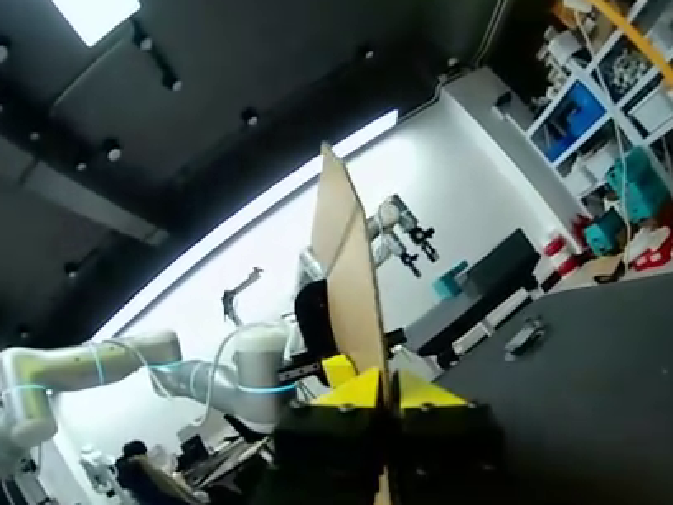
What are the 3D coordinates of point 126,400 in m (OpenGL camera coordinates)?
(-2.609, -1.779, -3.358)

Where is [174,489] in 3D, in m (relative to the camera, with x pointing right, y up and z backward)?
(-1.378, -1.884, -2.074)

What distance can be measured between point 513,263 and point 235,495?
3.110 m

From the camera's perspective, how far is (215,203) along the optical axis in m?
3.664

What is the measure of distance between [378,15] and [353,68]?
0.722 m

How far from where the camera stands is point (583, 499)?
16.1cm

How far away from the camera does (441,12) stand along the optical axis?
109.13 inches

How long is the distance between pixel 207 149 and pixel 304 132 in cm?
107.5

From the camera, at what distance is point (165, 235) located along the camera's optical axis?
3.516 m

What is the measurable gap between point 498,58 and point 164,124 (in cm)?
353.8

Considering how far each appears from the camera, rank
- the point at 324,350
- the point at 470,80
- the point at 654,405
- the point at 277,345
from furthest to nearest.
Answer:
the point at 470,80, the point at 277,345, the point at 324,350, the point at 654,405

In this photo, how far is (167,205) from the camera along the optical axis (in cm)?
366.2

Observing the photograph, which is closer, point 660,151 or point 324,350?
point 324,350

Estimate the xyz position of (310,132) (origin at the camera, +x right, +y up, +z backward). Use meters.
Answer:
(-0.301, 1.296, -3.616)

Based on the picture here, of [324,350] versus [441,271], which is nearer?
[324,350]

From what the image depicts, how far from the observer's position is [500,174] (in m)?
3.326

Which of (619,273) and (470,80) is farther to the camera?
(470,80)

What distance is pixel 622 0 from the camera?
3.709ft

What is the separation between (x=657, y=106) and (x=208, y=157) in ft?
13.284

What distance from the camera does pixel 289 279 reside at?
3368mm

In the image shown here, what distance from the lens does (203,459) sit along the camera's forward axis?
8.685 ft

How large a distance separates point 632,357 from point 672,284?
13.7cm

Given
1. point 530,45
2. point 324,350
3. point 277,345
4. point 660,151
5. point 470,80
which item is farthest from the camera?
point 470,80
